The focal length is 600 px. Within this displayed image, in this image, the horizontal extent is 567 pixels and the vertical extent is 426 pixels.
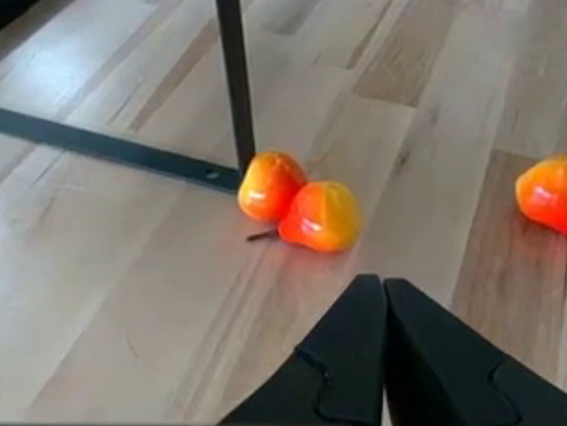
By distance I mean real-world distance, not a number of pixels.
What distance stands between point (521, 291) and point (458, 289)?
0.03m

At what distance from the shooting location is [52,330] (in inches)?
9.71

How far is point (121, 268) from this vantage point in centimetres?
26.5

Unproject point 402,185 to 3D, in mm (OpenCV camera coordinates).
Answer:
(58, -13, 288)

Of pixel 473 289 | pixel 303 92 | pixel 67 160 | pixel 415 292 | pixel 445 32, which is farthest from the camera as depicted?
pixel 445 32

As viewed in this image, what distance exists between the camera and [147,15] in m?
0.40

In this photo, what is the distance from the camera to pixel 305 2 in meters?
0.41

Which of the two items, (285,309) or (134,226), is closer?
(285,309)

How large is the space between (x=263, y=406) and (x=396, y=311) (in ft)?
0.11

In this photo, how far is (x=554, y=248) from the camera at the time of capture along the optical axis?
0.838 ft

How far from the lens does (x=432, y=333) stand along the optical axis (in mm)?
80

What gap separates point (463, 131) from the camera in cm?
31.1

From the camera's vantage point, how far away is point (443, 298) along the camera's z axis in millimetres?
243

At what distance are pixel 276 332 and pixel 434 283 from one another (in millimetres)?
69

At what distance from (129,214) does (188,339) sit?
0.08 meters

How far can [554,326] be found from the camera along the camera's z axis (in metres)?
0.23

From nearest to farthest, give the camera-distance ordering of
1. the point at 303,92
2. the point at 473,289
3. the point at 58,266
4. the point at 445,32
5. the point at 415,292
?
1. the point at 415,292
2. the point at 473,289
3. the point at 58,266
4. the point at 303,92
5. the point at 445,32

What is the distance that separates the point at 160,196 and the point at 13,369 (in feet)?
0.32

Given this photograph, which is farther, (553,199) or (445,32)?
(445,32)

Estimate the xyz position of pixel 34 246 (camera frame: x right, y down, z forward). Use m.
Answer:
(-0.111, 0.015, 0.277)

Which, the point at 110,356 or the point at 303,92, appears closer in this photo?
the point at 110,356

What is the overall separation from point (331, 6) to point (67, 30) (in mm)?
172

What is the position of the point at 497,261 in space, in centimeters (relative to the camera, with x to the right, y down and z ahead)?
(9.2, 2.1, 25.3)
